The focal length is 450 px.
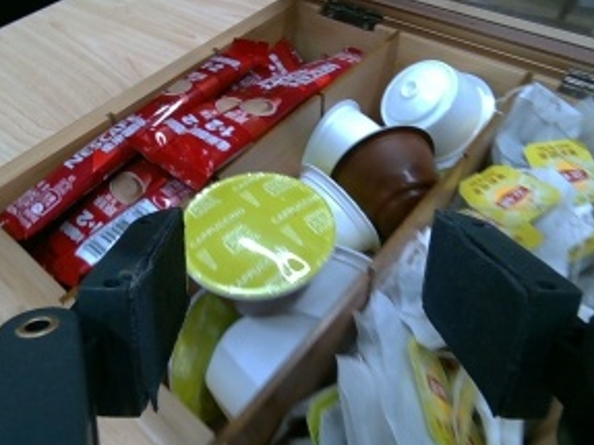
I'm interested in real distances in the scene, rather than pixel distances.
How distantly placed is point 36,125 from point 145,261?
30.9cm

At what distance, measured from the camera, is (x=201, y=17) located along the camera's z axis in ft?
1.370

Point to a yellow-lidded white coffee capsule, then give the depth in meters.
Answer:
(259, 236), 0.144 meters

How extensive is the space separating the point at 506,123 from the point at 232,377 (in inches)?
6.31

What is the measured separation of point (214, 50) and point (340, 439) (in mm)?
200

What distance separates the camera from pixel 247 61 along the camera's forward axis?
22.4 centimetres

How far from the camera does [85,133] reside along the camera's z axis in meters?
0.194

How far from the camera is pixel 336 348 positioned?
147mm

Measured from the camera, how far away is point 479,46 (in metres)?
0.223

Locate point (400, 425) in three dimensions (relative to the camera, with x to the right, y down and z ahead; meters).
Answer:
(0.025, 0.050, 0.111)

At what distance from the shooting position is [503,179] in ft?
0.639

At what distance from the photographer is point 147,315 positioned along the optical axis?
73 mm

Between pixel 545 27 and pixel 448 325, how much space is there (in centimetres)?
17.8

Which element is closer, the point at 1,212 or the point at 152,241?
the point at 152,241

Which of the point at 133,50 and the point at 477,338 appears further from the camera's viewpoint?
the point at 133,50

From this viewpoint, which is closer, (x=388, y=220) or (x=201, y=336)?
(x=201, y=336)

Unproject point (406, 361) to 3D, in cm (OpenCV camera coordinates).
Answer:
(3.1, 4.0, 13.0)

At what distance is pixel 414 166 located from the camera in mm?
190
